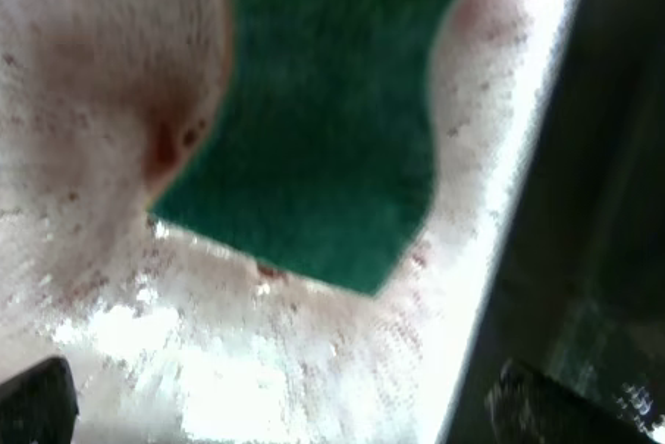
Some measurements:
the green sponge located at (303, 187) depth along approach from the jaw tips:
4 centimeters
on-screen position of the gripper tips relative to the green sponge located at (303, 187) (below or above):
below
